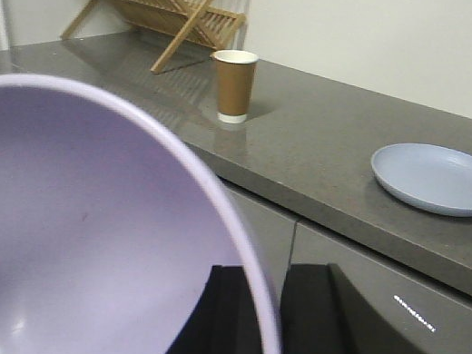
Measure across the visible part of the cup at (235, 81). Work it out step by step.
Actual span ≈ 14.9 cm
Opposite edges: (235, 50), (235, 122)
Span in pixels = 122 - 50 = 72 px
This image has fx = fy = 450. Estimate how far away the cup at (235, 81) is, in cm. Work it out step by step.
Distance = focal length * actual span / span in pixels = 450 * 14.9 / 72 = 93.1 cm
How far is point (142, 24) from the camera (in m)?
1.46
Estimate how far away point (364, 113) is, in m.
1.05
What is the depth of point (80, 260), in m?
0.16
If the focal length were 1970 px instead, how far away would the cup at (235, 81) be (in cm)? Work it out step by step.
Distance = focal length * actual span / span in pixels = 1970 * 14.9 / 72 = 407.7 cm
